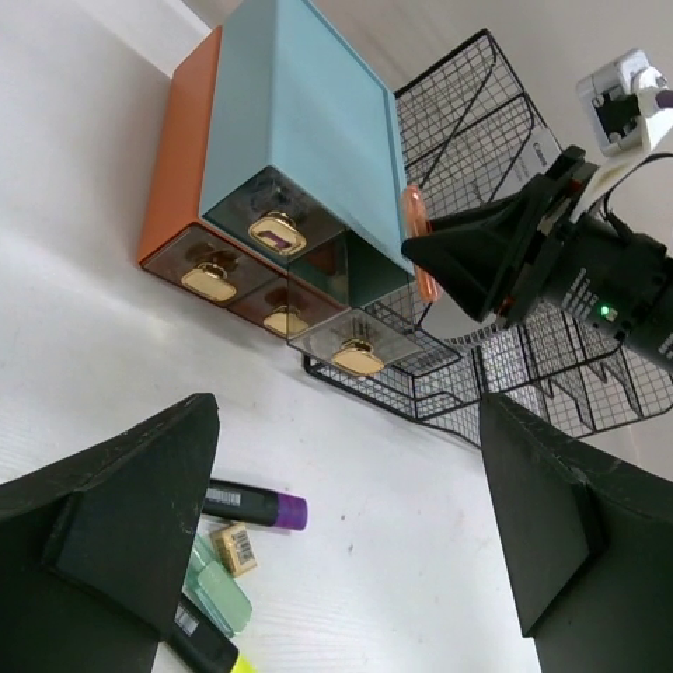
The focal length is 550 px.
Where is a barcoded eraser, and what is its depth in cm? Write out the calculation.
Location: (232, 540)
Endpoints: (226, 529), (245, 571)
Size in the image = sqrt((245 - 226)^2 + (571 - 529)^2) = 46 px
Physical size: about 3.2 cm
Depth = focal length * physical size / size in the image = 550 * 3.2 / 46 = 38.3 cm
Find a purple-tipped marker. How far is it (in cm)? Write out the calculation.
Location: (232, 501)
Endpoints: (253, 522), (260, 488)
Size in the image = sqrt((260 - 253)^2 + (522 - 488)^2) = 35 px
Physical size: about 2.4 cm
Depth = focal length * physical size / size in the image = 550 * 2.4 / 35 = 37.7 cm
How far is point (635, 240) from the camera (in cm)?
29.7
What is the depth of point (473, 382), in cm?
80.4
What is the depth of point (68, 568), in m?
0.076
